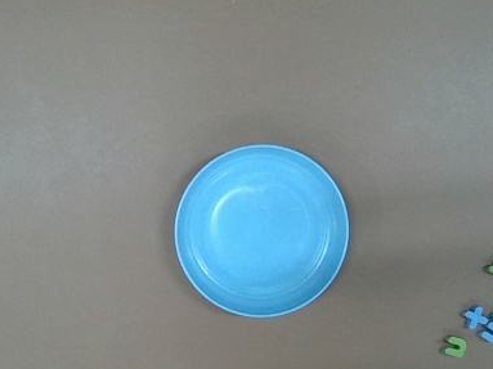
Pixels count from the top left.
[request] Give your best guess for how wide the blue plate at 261,224 is. [centimetres] Just the number.
[reply] 19.8
